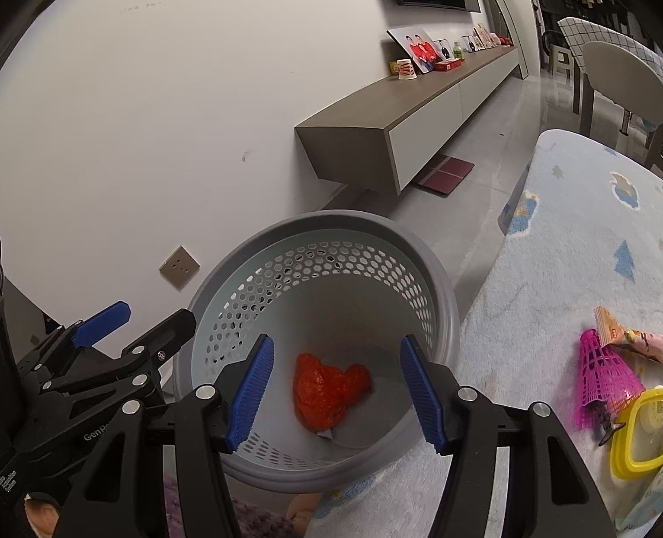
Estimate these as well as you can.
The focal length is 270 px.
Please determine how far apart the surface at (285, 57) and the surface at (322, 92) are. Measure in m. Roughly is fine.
0.18 metres
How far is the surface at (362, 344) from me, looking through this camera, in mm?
Roughly 426 millimetres.
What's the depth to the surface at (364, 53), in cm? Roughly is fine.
Looks like 76 centimetres.
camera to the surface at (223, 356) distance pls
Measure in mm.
Around 284 millimetres.
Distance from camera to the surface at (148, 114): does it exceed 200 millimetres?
yes
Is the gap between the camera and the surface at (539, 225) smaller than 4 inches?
no
